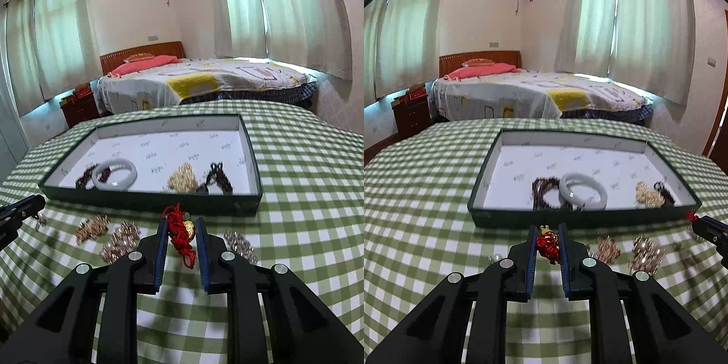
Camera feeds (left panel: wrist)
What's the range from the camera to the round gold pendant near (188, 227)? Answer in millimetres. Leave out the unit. 124
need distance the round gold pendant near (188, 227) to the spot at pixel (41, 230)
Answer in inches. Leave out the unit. 9.1
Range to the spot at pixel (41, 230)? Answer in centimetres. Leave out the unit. 19.0
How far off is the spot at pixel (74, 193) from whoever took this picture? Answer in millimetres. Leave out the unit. 201
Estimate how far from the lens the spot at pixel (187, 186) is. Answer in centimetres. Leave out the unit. 19.7
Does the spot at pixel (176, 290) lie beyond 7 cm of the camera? Yes
